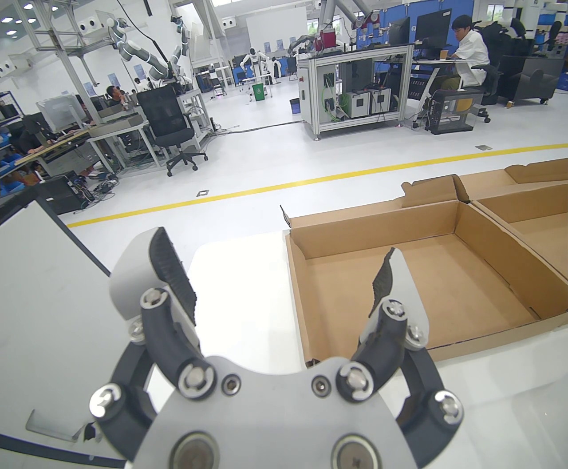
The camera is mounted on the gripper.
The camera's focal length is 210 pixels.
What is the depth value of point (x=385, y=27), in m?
Its depth is about 2.680 metres.
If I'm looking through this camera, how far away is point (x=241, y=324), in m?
0.334 metres.
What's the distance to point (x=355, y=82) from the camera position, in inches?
About 113.3 inches.
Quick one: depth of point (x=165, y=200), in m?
2.405 metres from the camera.
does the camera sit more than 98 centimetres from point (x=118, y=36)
yes
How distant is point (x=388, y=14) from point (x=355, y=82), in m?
roughly 1.041 metres
